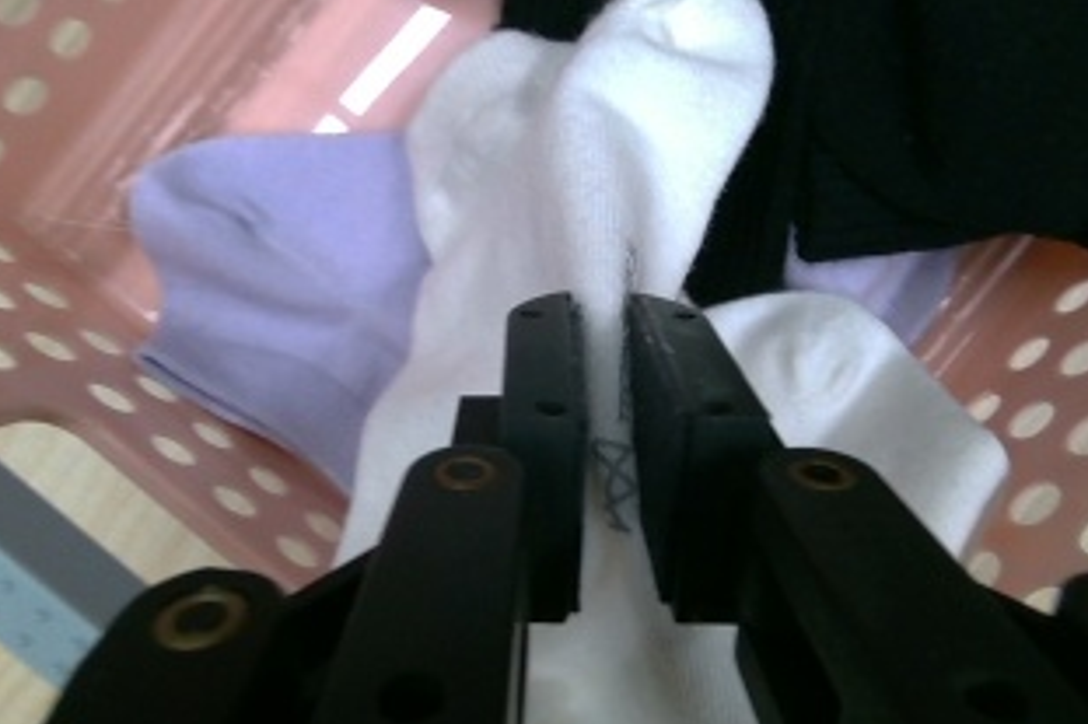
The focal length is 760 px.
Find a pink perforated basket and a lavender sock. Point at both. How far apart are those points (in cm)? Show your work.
Pink perforated basket: at (22, 64), depth: about 14.8 cm
Lavender sock: at (274, 215), depth: about 17.0 cm
Offset in the image plane: about 4.9 cm
Depth offset = 17.0 - 14.8 = 2.2 cm
Distance = sqrt(offset in the image plane^2 + depth offset^2) = sqrt(4.9^2 + 2.2^2) = 5.4 cm
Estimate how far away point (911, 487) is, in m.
0.125
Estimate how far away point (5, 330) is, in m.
0.135
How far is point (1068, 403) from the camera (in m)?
0.135
